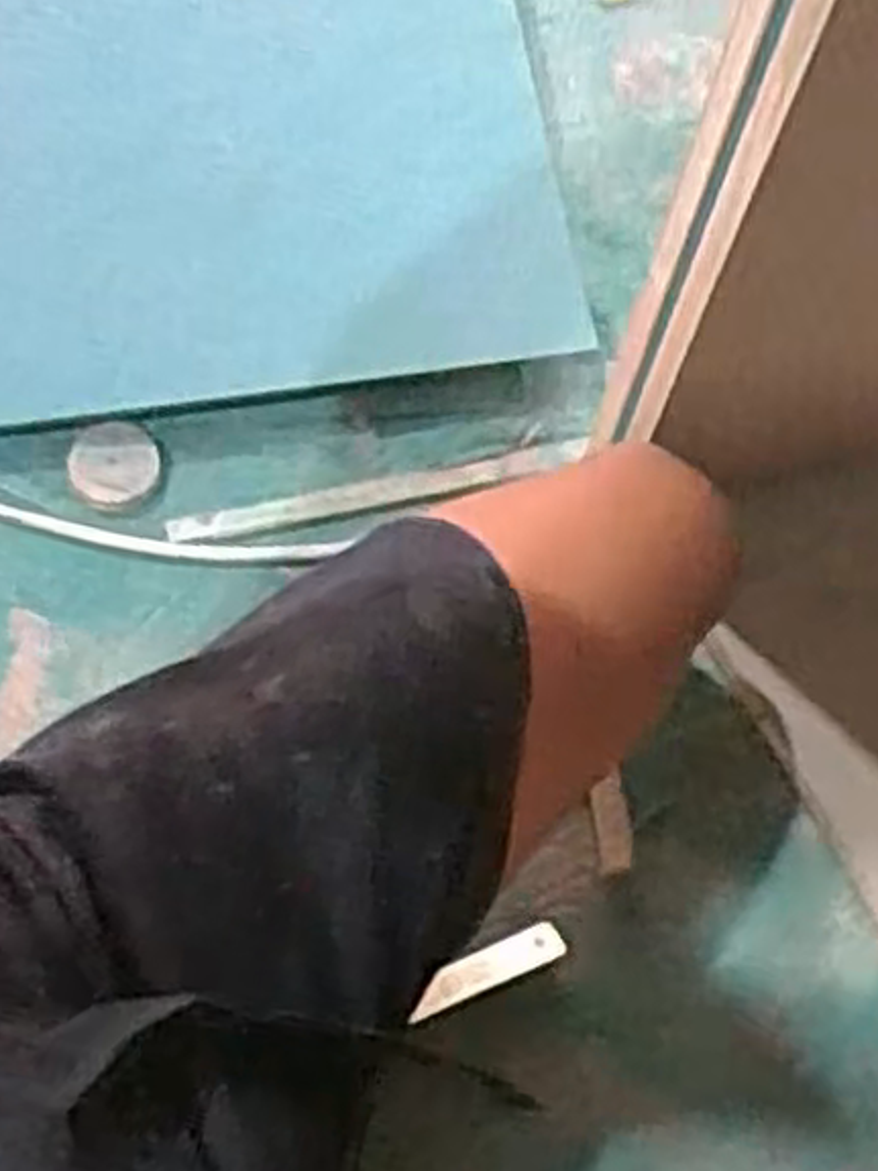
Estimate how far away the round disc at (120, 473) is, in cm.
94.5
